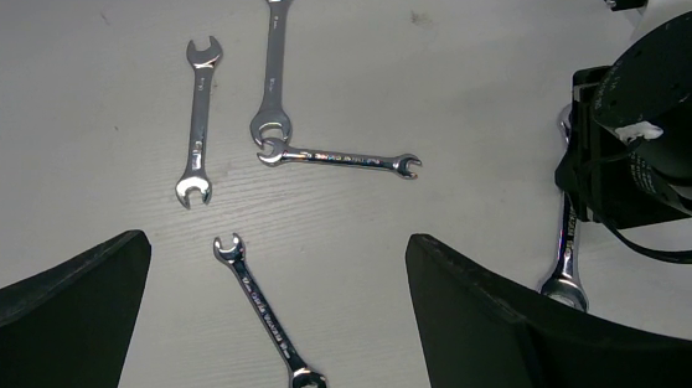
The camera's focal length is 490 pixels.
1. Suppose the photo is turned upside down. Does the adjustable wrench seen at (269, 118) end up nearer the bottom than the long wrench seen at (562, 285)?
yes
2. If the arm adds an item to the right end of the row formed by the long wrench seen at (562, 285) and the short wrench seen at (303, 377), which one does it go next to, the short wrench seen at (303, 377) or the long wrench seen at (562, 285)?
the long wrench
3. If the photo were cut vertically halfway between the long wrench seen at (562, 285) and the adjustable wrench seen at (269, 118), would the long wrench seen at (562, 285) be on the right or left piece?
right
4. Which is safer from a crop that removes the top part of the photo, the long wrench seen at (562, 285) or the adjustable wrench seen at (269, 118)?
the long wrench
